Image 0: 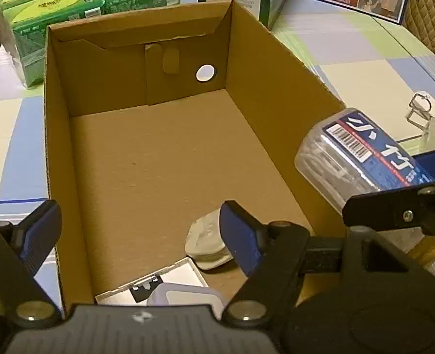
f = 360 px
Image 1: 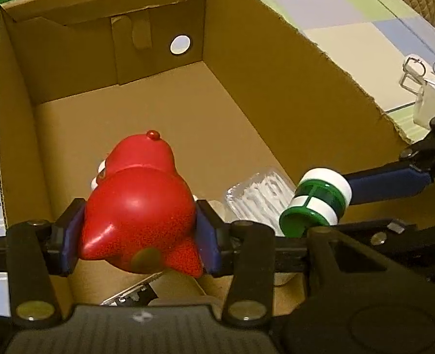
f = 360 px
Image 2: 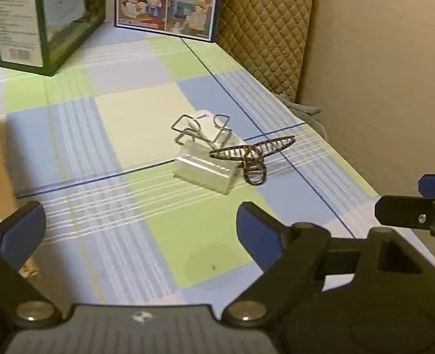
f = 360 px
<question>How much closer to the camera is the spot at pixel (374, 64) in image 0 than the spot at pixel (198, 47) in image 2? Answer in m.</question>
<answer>0.161</answer>
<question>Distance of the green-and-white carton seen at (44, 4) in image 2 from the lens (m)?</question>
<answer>0.469</answer>
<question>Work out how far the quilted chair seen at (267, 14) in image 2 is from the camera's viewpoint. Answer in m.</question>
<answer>0.890</answer>
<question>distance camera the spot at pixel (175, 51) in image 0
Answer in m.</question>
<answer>0.389</answer>
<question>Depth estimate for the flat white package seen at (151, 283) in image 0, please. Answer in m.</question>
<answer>0.289</answer>
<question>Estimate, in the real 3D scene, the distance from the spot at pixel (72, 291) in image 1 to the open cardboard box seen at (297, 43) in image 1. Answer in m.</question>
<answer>0.246</answer>
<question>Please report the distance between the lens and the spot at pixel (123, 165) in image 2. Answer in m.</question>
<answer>0.457</answer>
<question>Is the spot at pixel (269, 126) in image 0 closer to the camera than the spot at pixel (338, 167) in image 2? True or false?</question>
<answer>True.</answer>
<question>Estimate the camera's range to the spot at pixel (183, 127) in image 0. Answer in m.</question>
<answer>0.416</answer>
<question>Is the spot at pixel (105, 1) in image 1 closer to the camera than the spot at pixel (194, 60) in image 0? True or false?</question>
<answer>True.</answer>
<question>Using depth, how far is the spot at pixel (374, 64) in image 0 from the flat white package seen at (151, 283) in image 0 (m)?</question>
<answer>0.487</answer>
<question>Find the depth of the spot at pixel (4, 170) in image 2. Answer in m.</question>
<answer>0.405</answer>
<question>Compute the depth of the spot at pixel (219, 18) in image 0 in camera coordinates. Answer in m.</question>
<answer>0.375</answer>
